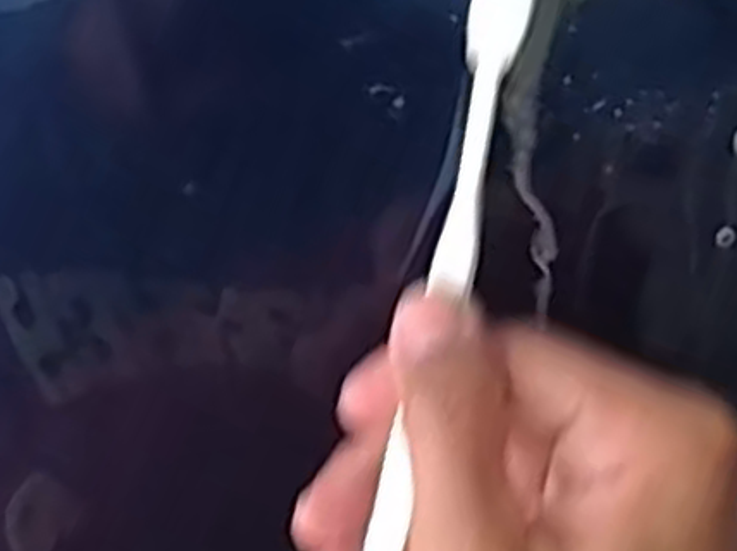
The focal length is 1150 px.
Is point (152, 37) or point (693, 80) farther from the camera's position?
point (152, 37)

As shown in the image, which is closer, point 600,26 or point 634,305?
point 600,26

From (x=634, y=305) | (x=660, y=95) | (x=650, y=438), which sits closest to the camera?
(x=650, y=438)

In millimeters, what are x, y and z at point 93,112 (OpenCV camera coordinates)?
(-127, -75, 551)

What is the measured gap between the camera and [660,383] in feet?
0.782

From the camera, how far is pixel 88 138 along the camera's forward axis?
55.4 cm

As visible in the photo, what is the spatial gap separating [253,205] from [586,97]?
1.020ft

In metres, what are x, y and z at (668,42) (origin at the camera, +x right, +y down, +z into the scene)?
(0.063, -0.049, 0.241)

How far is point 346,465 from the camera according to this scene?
0.268 meters

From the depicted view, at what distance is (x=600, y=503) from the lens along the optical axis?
0.224 m

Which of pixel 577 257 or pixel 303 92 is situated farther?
pixel 303 92

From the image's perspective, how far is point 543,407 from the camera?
240 mm

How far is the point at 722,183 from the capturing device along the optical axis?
0.262m

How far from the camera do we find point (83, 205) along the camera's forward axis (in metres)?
0.560

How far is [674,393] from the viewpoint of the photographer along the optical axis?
23.5cm

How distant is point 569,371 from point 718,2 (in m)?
0.082

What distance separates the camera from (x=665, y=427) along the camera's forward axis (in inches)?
8.89

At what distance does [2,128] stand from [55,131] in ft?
0.084

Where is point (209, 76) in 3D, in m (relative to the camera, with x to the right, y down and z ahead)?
(-0.071, -0.089, 0.532)

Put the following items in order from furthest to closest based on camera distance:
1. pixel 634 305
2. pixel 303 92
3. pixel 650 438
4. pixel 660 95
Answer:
pixel 303 92 → pixel 634 305 → pixel 660 95 → pixel 650 438

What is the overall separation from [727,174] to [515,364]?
0.068m

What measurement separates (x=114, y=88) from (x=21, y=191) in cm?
6.9

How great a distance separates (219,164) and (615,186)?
12.09 inches
